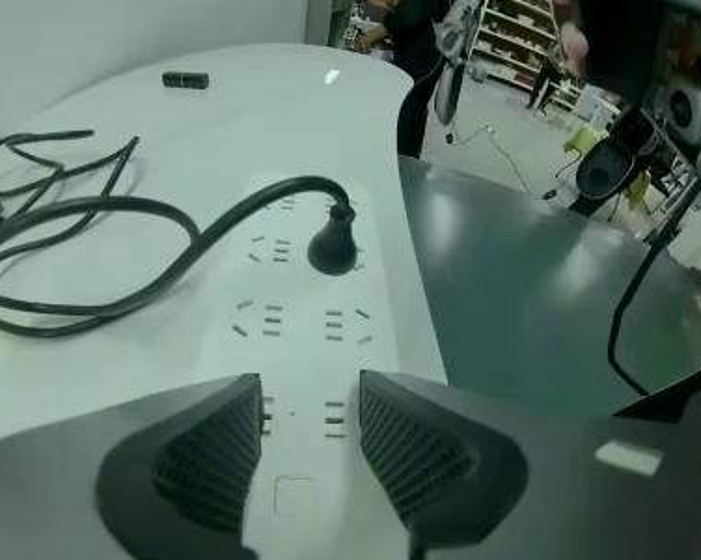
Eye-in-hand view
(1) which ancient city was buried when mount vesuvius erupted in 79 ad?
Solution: pompeii was buried by the eruption, along with nearby herculaneum.
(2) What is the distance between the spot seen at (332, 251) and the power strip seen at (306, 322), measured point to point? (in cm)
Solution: 4.7 centimetres
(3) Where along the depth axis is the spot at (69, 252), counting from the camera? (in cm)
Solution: 14.2 centimetres
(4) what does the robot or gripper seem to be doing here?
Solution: it seems to be working on plugging a cord into, or unplugging it from, a power strip.
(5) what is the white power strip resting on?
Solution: the power strip is resting on a white table.
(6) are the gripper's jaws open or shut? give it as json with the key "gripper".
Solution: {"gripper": "open"}
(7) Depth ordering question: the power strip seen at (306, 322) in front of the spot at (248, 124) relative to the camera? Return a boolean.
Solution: True
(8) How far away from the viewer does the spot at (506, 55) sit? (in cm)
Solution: 345.5 centimetres
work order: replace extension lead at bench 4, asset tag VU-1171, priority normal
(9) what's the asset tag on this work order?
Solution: VU-1171
